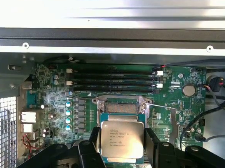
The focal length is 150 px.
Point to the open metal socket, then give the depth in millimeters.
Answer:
(121,106), 262 millimeters

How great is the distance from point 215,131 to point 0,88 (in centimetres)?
35.1

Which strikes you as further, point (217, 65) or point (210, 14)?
point (210, 14)

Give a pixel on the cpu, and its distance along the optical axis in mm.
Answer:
(122, 138), 139 mm

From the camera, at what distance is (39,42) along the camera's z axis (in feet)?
0.382

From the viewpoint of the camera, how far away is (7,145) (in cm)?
28.8

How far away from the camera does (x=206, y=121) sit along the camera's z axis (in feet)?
0.909

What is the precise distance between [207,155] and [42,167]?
0.314 feet

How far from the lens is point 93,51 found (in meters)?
0.115

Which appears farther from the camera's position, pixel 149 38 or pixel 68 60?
pixel 68 60

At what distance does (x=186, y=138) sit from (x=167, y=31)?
220 mm

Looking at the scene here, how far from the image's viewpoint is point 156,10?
28.8 centimetres

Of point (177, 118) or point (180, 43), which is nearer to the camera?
point (180, 43)

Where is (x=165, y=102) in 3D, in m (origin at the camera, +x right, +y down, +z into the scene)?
(0.093, 0.033, 0.266)

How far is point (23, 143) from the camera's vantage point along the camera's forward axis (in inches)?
9.76

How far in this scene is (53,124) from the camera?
0.885 ft

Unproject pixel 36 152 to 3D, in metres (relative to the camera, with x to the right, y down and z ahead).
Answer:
(-0.135, 0.122, 0.264)

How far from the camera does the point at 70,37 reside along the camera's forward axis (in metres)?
0.114

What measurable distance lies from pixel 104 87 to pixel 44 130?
12.7 cm
